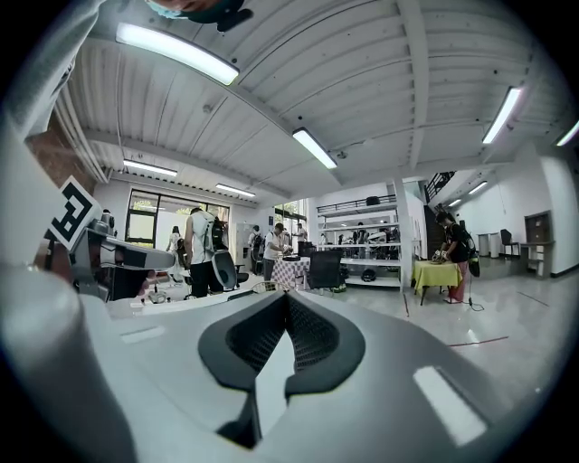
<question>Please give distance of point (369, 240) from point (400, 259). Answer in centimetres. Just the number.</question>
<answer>93.3</answer>
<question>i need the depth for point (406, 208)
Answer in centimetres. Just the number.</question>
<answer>251.5</answer>
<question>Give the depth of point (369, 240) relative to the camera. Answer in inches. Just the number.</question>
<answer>108.0</answer>
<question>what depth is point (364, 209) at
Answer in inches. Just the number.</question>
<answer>111.4</answer>
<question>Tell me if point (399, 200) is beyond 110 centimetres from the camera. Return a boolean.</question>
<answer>true</answer>
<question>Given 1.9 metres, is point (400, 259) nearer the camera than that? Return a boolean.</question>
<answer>false</answer>
